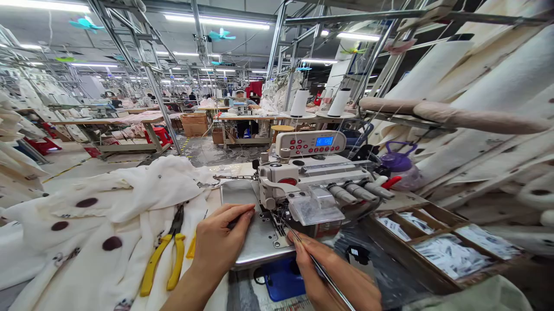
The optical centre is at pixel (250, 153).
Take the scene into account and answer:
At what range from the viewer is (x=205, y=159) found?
7.105 feet

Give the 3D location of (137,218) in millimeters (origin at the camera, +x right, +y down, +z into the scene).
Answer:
(-250, 190, 300)

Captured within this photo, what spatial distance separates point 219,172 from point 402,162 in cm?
59.1

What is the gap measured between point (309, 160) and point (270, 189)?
0.127m

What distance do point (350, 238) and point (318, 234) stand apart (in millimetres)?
113

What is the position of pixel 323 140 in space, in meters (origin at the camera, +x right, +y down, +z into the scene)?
(0.154, -0.039, 0.283)

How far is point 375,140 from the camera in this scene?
0.615 m

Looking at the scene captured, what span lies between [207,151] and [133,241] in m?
2.252

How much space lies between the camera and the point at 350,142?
428 millimetres

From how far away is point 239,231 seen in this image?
0.203m

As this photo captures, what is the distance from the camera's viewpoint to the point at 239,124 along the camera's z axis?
2.357 m

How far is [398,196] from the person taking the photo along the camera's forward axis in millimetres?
429

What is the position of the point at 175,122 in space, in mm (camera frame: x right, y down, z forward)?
(-2004, -1156, 3640)

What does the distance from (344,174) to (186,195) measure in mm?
383

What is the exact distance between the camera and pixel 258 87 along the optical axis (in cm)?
306.6

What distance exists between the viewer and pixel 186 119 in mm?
3115

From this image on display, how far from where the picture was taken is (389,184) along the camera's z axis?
24.5 cm
